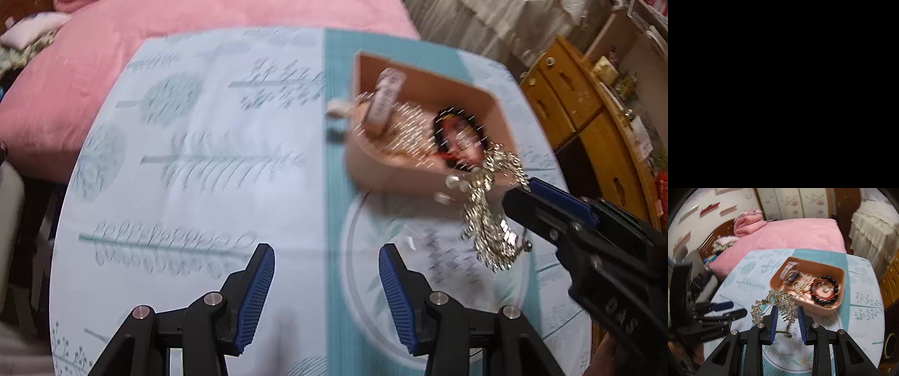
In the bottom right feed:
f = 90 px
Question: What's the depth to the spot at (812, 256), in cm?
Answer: 32.7 cm

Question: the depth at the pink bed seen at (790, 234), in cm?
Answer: 84.1 cm

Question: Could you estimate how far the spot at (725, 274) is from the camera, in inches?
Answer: 29.7 in

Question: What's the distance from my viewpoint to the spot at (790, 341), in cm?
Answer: 17.0 cm

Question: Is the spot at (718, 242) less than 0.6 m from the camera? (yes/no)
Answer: no

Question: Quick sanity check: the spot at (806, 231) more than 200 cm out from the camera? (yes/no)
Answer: no

